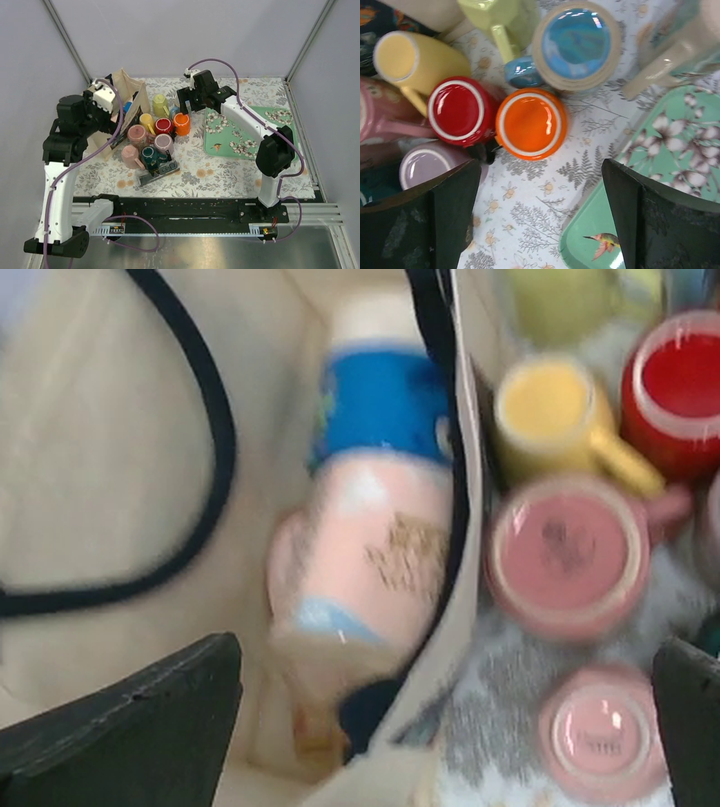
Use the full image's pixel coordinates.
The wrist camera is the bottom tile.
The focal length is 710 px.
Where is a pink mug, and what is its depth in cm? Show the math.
Pixel: (566, 556)
Edges: (575, 641), (595, 477)
Size in pixels = √((595 − 575)² + (641 − 477)²) = 165 px
Real size ≈ 8.5 cm
Distance = focal length × real size ÷ size in pixels = 710 × 8.5 ÷ 165 = 36.6 cm
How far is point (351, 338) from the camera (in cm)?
43.0
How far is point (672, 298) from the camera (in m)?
0.451
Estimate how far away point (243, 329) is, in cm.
41.9
